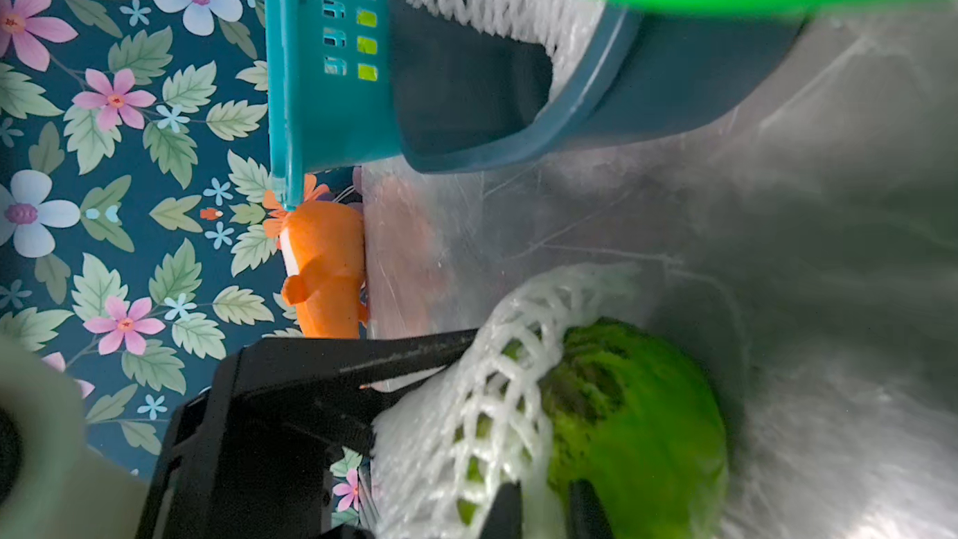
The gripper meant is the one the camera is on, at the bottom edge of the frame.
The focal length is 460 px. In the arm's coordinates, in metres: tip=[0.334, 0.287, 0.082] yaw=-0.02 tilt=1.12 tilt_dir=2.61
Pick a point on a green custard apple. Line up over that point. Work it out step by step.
Green custard apple: at (643, 447)
Spot straight below the gripper: (546, 502)
Error right in the image ≈ 0.003 m
Error up in the image ≈ 0.008 m
Image right, in the arm's axes = (cos(yaw), sin(yaw)) = (cos(-0.02), sin(-0.02)) = (1.000, -0.020)
Image up, in the arm's axes = (-sin(yaw), cos(yaw)) = (0.020, 1.000)
Move = error right × image right + error up × image up = 0.003 × (1.000, -0.020) + 0.008 × (0.020, 1.000) = (0.003, 0.008) m
Goal = tip + move = (0.334, 0.287) + (0.003, 0.008) = (0.337, 0.295) m
Distance to move = √(0.003² + 0.008²) = 0.009 m
Lined up already (within 0.02 m)? 0.009 < 0.02, so yes
